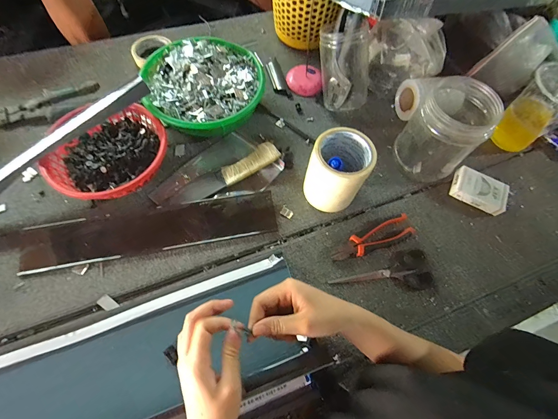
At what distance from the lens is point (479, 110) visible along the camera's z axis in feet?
1.582

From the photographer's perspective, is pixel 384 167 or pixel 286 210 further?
pixel 384 167

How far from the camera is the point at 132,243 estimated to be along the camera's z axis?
1.508 feet

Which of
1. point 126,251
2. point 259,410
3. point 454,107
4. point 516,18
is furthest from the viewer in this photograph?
point 516,18

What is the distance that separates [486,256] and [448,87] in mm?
307

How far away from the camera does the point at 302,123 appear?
60.4cm

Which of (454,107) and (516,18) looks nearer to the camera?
(454,107)

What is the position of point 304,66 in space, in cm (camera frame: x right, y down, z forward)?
(5.8, -32.5, 63.7)

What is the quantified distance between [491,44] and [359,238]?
59.1 cm

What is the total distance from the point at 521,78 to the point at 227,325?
74.8 cm

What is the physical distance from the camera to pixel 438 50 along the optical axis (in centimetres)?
58.6

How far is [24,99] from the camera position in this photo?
0.580 metres

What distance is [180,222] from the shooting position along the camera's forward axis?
1.569 ft

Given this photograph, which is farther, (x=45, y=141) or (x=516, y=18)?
(x=516, y=18)

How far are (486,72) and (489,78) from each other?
0.056 ft

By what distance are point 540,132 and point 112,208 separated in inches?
32.14

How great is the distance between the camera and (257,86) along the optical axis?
0.542 meters

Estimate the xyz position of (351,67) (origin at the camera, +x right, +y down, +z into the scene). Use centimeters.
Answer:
(14.3, -28.0, 55.2)

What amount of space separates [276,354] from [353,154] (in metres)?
0.328

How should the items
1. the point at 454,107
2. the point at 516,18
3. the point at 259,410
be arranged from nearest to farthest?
the point at 259,410 → the point at 454,107 → the point at 516,18

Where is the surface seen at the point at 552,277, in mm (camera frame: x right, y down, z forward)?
(477, 119, 489)

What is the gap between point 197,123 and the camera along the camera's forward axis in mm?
495

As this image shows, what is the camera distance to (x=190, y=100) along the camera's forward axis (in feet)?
1.686
